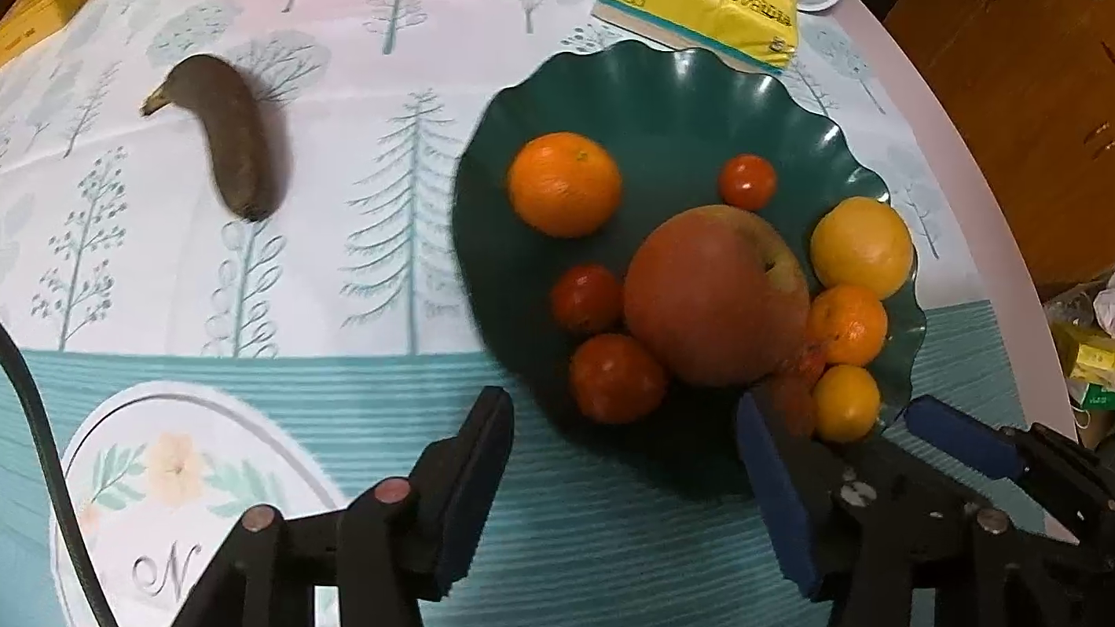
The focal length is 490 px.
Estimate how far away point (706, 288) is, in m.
0.154
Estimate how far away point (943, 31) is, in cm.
139.3
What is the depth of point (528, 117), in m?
0.216
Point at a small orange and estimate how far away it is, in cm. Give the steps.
Location: (563, 181)
Opposite edges: (524, 146), (603, 224)
Apparent size = √((603 - 524)² + (224 - 146)²) = 111 px
Real size ≈ 4.4 cm
Distance = focal length × real size / apparent size = 490 × 4.4 / 111 = 19.4 cm
